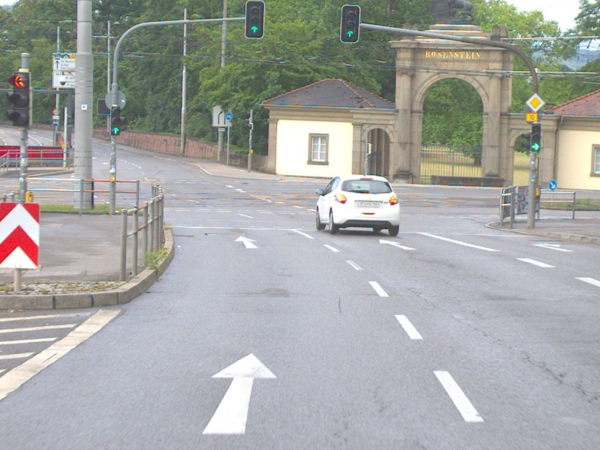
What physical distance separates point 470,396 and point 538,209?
4647 centimetres

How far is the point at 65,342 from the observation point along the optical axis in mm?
17069

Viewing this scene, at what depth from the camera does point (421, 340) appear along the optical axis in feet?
57.5

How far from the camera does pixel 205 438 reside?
10.8 m

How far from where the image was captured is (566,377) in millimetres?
14263

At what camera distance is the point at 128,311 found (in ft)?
67.6

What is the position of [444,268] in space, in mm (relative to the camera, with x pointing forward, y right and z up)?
(30282, 2421, -729)

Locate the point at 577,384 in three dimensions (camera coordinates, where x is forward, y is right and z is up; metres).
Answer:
(14.01, 2.15, -1.23)

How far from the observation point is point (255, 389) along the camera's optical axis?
524 inches

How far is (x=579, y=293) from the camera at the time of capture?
968 inches

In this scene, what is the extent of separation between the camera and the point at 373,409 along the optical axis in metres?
12.2

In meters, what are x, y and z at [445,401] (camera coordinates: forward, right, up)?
(12.71, 1.02, -1.23)

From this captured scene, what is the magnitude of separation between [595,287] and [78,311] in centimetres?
877

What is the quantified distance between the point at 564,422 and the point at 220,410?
2295 mm

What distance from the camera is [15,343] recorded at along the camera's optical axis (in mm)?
16896
